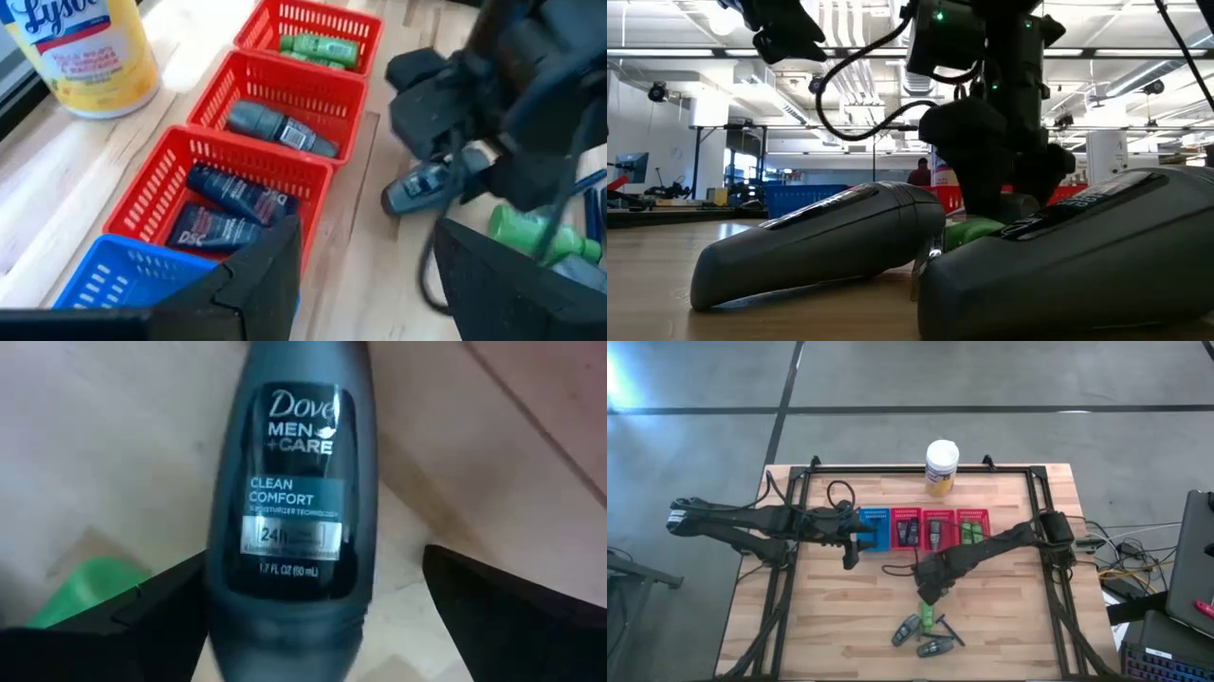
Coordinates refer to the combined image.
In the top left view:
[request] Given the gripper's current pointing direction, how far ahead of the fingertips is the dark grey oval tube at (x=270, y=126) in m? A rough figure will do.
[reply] about 0.25 metres
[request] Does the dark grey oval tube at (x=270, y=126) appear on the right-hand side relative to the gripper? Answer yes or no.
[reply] no
